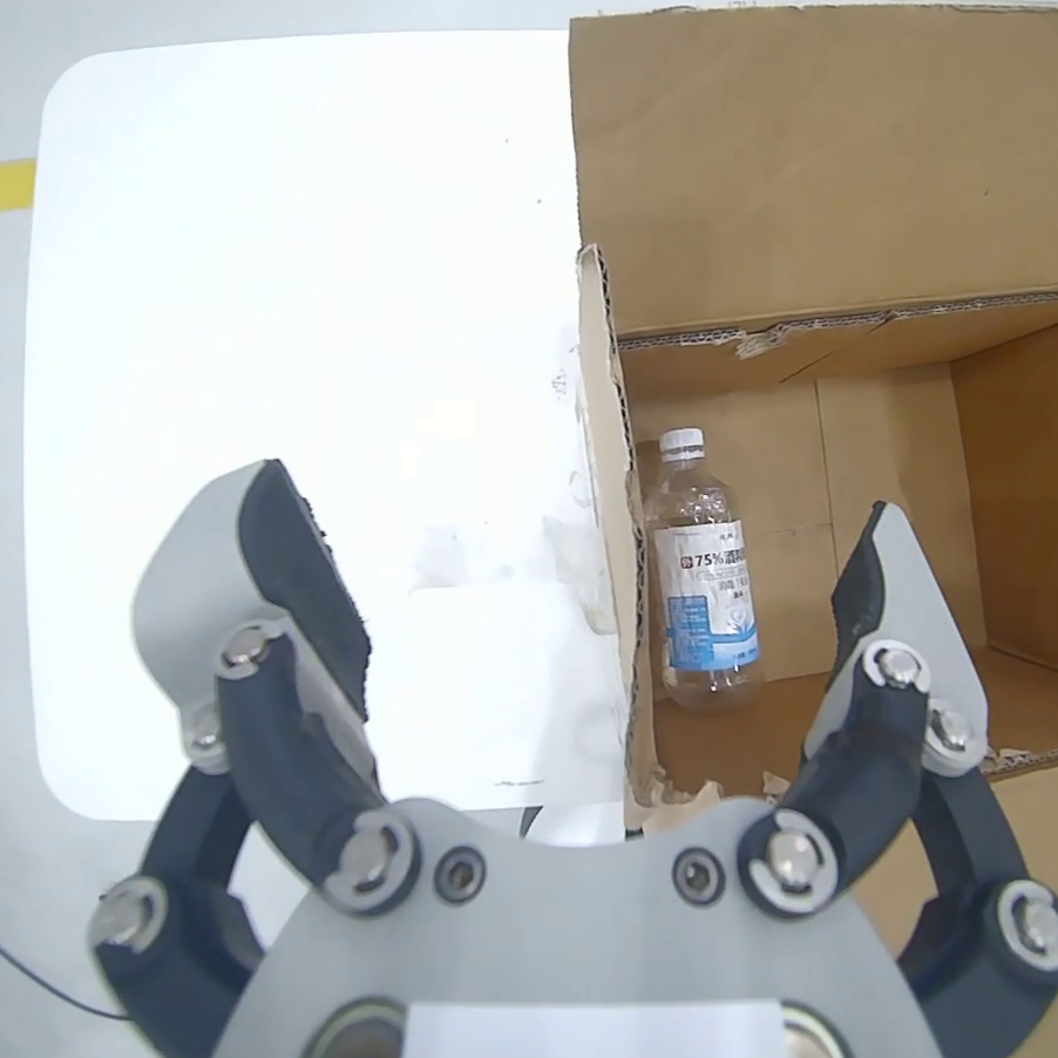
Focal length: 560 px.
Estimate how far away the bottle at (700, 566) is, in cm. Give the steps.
Physical span ≈ 18.5 cm
Edges: (685, 428), (716, 709)
Span in the image = √((716 - 685)² + (709 - 428)²) = 283 px
Distance from the camera = focal length · physical span / span in the image = 560 · 18.5 / 283 = 36.6 cm
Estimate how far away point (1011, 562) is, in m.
0.39
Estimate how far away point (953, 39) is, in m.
0.19
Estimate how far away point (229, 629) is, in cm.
8.6
